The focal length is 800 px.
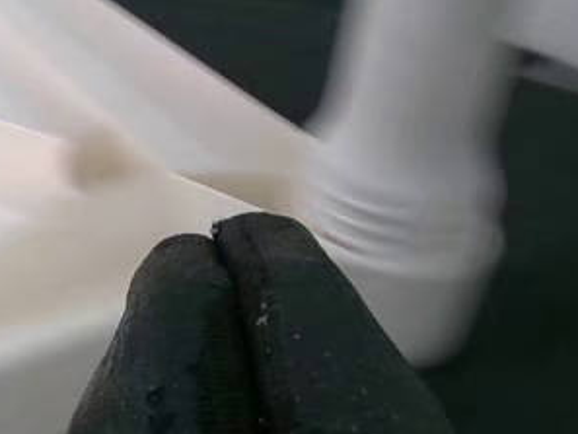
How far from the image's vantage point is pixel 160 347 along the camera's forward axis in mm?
69

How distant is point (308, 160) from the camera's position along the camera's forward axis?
0.208 metres

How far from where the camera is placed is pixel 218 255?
8.7cm

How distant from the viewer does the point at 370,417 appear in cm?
6.5

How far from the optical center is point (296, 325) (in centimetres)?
7.2

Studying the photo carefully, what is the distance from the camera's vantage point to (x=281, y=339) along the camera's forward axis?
0.070 m

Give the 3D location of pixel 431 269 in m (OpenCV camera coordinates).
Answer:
(0.035, 0.013, 0.213)

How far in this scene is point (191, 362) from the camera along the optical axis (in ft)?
0.221

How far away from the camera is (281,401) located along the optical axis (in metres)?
0.065

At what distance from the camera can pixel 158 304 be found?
75 millimetres

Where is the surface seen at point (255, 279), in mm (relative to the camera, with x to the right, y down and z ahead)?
(-3, 6, 78)
